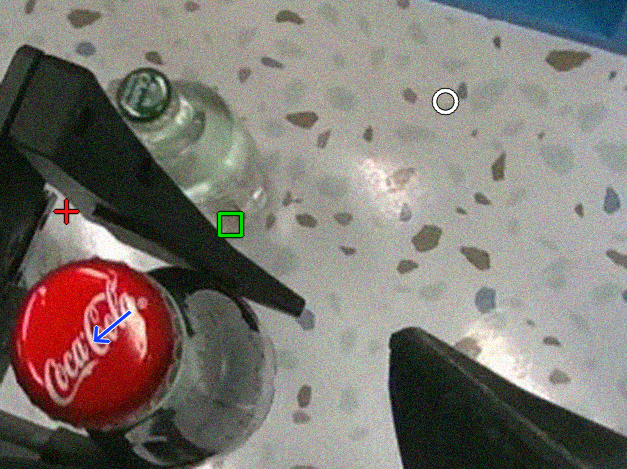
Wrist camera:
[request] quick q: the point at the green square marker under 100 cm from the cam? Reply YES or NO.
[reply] YES
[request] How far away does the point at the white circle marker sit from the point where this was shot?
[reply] About 52.0 cm
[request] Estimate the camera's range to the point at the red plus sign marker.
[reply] About 53.5 cm
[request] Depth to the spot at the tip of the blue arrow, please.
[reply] About 12.3 cm
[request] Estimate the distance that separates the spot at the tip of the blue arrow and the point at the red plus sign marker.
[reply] About 43.5 cm
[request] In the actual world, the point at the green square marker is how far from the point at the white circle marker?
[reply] About 15.6 cm
